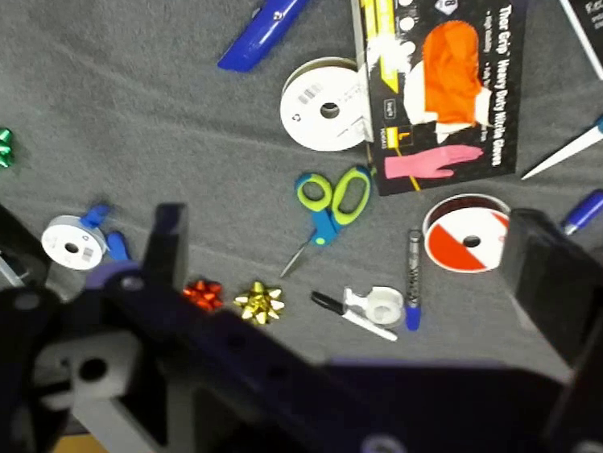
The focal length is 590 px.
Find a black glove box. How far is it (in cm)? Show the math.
Position in the image: (446, 50)
Endpoints: (357, 55), (523, 38)
Apparent size = sqrt((523 - 357)^2 + (55 - 38)^2) = 167 px
True size: about 13.8 cm
Distance from the camera = focal length * true size / apparent size = 590 * 13.8 / 167 = 48.8 cm
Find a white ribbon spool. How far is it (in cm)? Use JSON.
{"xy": [321, 107], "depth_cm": 61.1}
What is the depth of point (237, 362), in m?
0.087
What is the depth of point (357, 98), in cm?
58.9
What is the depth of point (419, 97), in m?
0.518
